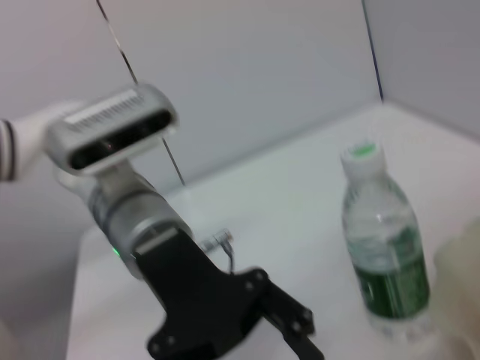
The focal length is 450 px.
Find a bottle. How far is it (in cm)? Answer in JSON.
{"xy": [380, 225], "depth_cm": 35.2}
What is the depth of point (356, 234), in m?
0.363
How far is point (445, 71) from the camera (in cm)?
63.8
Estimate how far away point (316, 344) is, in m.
0.424
